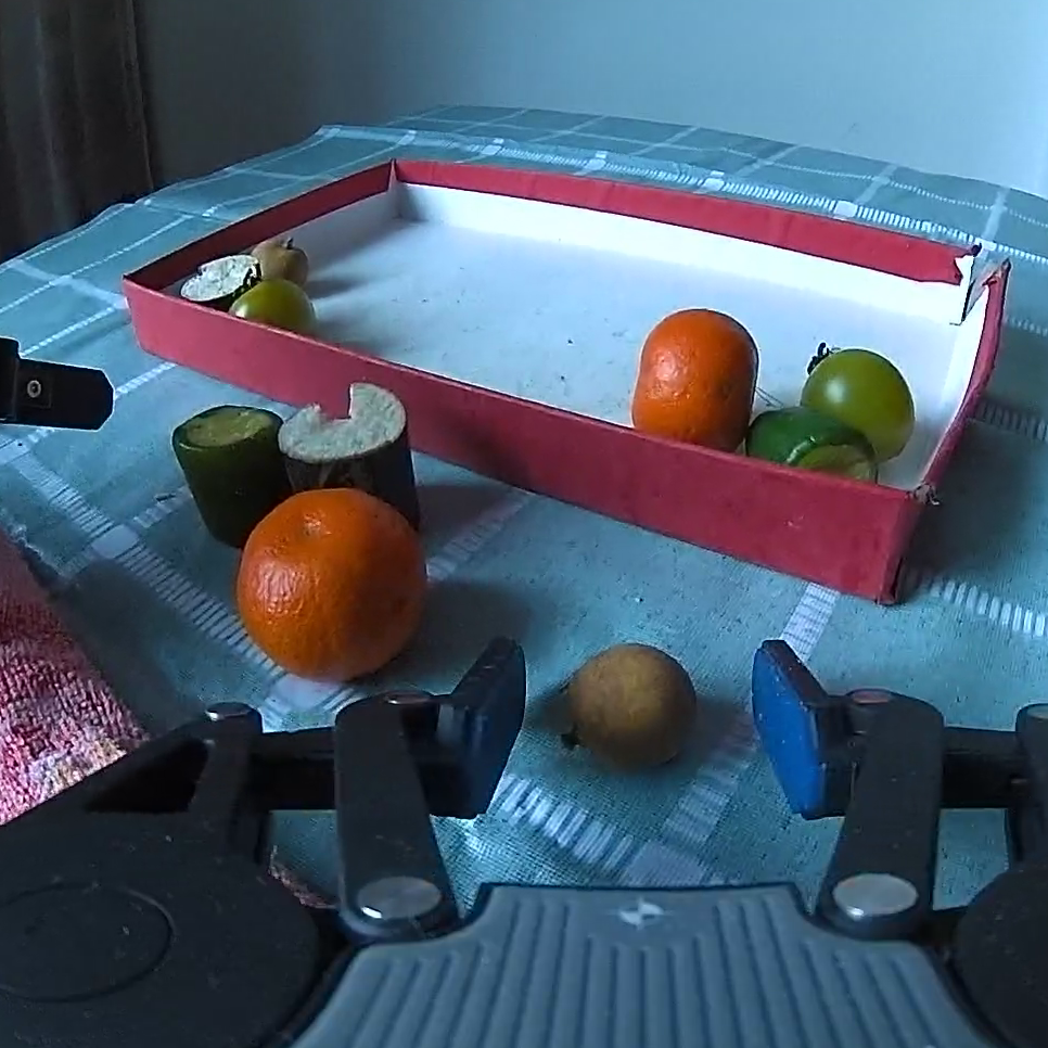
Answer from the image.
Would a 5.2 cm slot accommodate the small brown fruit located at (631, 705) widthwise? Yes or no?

Yes

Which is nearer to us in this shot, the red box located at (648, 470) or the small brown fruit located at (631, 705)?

The small brown fruit

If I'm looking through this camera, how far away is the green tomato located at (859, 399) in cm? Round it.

~23 cm

